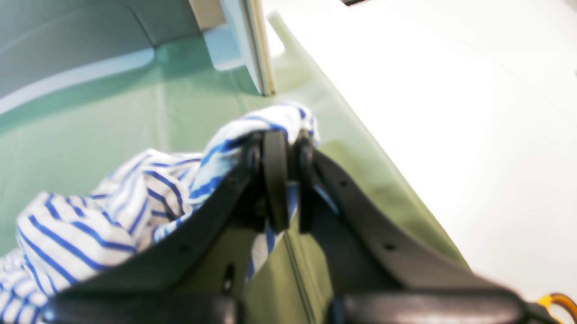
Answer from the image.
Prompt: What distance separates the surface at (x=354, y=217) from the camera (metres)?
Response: Approx. 0.067 metres.

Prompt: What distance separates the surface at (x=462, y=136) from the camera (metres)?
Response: Approx. 0.346 metres.

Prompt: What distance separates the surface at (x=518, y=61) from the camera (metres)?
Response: Approx. 0.427 metres.

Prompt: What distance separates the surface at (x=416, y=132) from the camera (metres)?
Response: Approx. 0.356 metres.

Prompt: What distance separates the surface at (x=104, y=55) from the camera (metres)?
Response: Approx. 0.482 metres.

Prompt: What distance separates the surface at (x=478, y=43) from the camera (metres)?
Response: Approx. 0.464 metres.

